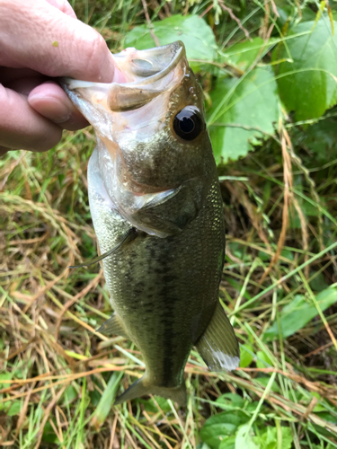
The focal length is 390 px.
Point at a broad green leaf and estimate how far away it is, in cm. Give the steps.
Position in the image: (242, 113)
Edge pixels: (217, 162), (266, 67)
Apparent span = √((266 - 217)² + (162 - 67)²) = 107 px
True span ≈ 7.5 cm
Distance = focal length × true span / apparent span = 390 × 7.5 / 107 = 27.3 cm
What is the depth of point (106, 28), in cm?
34.9
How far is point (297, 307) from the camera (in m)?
0.29
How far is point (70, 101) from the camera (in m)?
0.16
